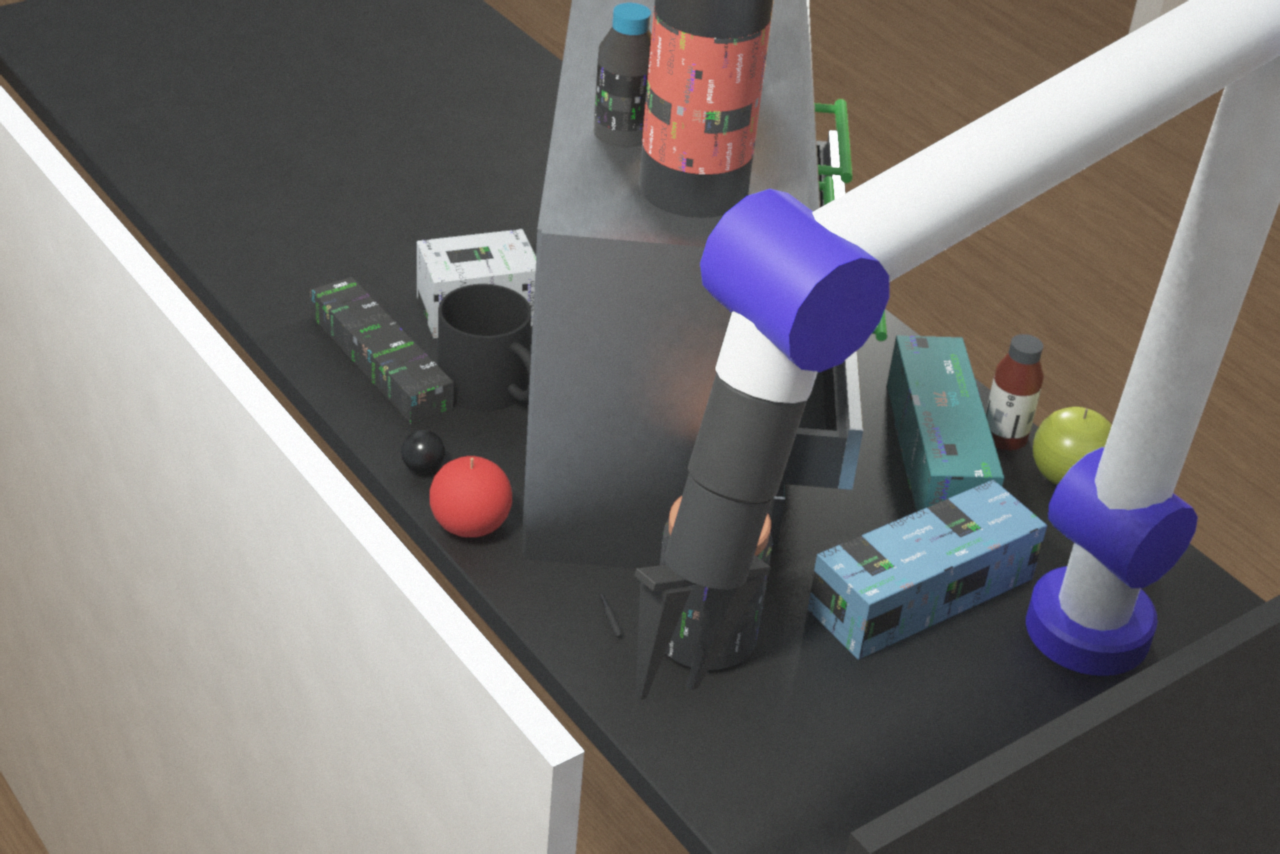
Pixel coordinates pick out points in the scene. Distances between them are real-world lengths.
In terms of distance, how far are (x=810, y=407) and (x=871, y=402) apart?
7.38 inches

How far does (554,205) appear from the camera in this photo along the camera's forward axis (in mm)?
1523

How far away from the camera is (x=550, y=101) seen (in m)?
2.329

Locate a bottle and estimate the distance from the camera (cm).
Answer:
[1015,393], 183.0 cm

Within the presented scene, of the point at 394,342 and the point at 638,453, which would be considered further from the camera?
the point at 394,342

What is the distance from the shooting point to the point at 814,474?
5.424 ft

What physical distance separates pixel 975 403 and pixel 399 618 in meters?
0.820

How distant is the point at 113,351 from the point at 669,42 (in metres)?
0.472

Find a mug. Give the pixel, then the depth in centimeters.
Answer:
(485, 359), 181.9 centimeters

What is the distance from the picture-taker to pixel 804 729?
1570 mm

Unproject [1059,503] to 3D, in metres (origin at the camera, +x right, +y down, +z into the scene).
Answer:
(0.343, 0.063, 1.595)

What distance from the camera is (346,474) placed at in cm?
291.3

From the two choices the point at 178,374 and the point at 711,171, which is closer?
the point at 178,374

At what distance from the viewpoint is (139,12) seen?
242.6 centimetres

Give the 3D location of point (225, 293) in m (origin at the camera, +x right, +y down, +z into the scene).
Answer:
(-0.420, -0.135, 1.976)

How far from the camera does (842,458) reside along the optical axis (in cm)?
164.1

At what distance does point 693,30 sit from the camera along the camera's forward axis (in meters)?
1.426

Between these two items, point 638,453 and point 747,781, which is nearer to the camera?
point 747,781

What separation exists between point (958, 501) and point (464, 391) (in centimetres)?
47.7
